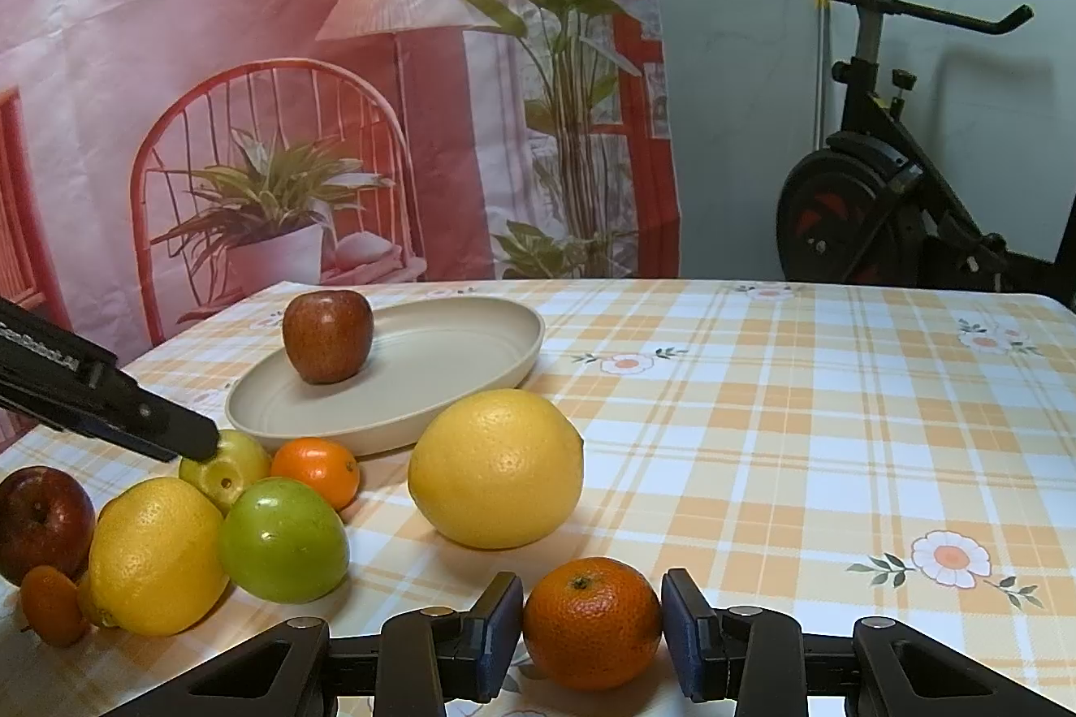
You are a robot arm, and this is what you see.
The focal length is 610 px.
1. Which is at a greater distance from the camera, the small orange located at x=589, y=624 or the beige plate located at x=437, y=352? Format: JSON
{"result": "beige plate"}
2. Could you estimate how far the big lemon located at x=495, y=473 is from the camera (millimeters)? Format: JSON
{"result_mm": 192}
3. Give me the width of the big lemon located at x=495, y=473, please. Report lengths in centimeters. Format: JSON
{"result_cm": 5.9}
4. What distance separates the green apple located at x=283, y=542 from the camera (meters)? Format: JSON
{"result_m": 0.182}
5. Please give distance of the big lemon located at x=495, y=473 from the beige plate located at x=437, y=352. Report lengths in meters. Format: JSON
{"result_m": 0.219}
